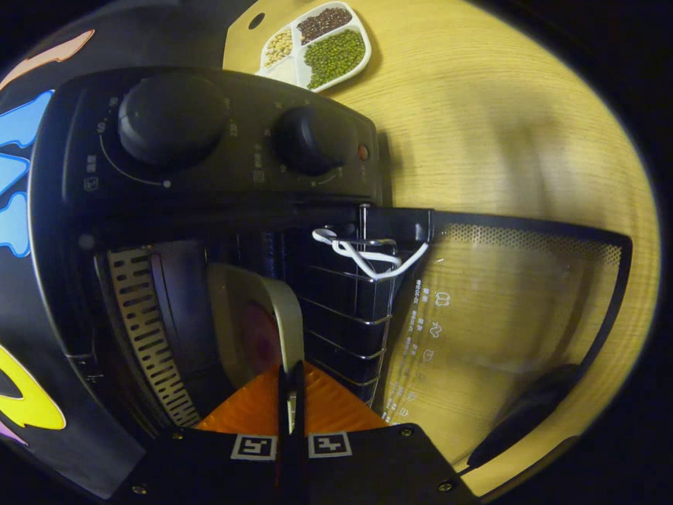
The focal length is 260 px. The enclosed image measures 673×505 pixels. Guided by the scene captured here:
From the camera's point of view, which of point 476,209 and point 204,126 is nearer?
point 204,126

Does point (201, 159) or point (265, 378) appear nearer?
point (201, 159)

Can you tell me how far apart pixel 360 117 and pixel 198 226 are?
0.133 m

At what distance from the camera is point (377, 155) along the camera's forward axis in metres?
0.162

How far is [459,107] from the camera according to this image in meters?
0.125

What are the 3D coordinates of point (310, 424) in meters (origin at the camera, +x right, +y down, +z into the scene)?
(-0.006, 0.075, 0.075)

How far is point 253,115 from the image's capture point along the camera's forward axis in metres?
0.088

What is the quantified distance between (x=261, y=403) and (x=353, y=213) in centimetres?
12.4

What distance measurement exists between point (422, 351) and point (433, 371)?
2.6cm

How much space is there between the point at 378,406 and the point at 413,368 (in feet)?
0.289

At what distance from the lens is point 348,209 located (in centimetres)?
14.3

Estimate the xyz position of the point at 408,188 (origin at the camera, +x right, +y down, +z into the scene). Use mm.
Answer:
(55, -53, 174)

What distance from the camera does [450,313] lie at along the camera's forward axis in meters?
0.169

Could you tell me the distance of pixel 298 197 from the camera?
0.112m

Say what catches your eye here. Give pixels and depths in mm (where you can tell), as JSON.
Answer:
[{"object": "wooden table", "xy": [486, 127]}, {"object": "black electric oven", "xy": [222, 158], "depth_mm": 81}, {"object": "cream plate", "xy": [230, 313]}]

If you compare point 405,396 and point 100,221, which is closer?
point 100,221

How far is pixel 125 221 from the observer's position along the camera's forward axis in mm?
59

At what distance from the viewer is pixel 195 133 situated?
62 millimetres
